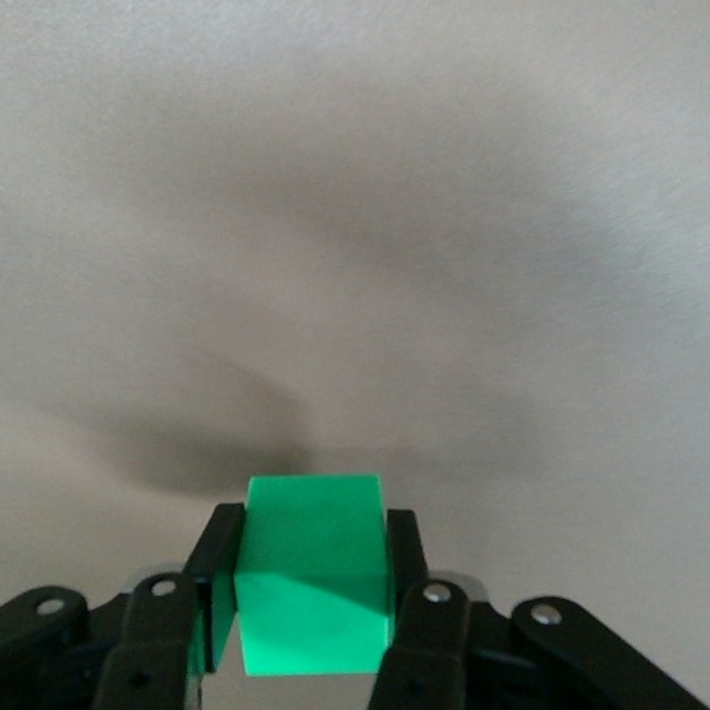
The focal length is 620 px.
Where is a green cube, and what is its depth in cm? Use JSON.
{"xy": [313, 567], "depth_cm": 13.4}
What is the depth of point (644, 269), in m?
0.168
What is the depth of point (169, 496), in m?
0.190
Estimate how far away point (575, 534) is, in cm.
20.3
